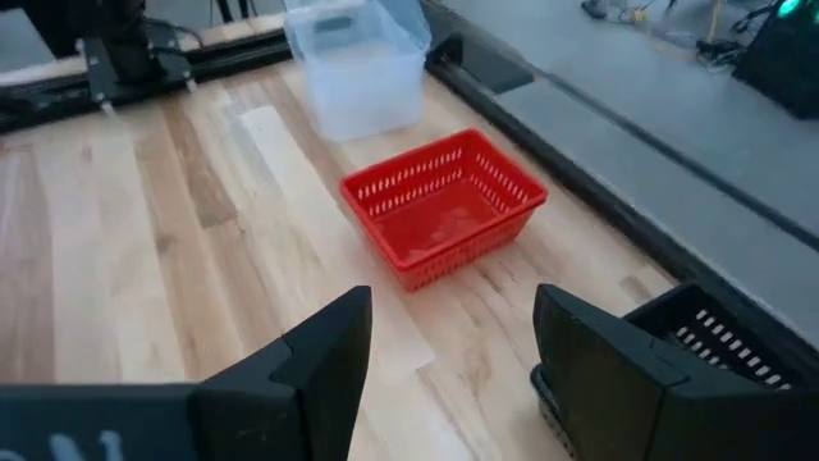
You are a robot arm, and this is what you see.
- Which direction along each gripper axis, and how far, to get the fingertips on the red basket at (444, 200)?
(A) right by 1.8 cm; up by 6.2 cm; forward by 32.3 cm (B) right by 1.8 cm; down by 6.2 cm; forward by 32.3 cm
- (B) right by 1.8 cm; down by 6.2 cm; forward by 32.3 cm
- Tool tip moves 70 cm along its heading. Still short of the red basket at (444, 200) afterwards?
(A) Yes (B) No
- (B) No
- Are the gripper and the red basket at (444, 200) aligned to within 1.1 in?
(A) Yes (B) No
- (B) No
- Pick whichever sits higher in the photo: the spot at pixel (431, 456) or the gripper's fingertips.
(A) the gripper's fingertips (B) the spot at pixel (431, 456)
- (A) the gripper's fingertips
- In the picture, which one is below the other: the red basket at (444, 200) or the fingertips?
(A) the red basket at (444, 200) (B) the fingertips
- (B) the fingertips
